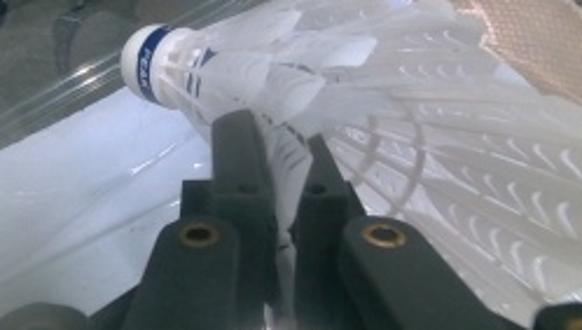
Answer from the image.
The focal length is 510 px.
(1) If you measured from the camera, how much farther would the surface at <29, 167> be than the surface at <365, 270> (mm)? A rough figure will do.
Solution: 236 mm more distance.
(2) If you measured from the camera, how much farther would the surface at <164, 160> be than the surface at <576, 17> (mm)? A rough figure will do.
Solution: 168 mm more distance.
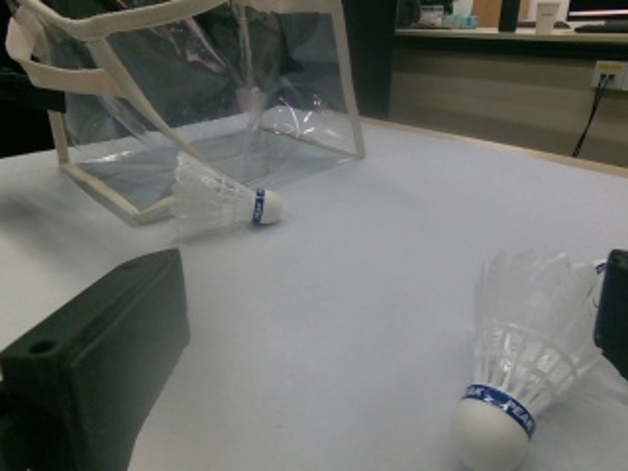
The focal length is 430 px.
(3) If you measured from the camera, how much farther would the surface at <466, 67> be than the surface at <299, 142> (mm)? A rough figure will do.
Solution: 969 mm more distance.
